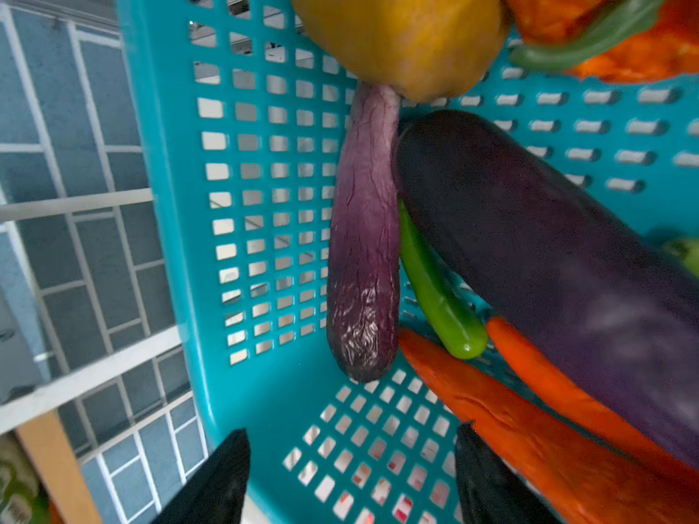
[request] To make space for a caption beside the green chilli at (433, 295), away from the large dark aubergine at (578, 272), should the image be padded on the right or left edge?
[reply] left
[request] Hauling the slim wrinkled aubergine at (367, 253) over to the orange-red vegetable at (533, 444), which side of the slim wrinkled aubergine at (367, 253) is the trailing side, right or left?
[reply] left
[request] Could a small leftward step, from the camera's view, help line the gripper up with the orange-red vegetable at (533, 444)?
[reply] no
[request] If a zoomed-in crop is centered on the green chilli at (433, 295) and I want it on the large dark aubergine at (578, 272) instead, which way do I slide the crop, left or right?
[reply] right
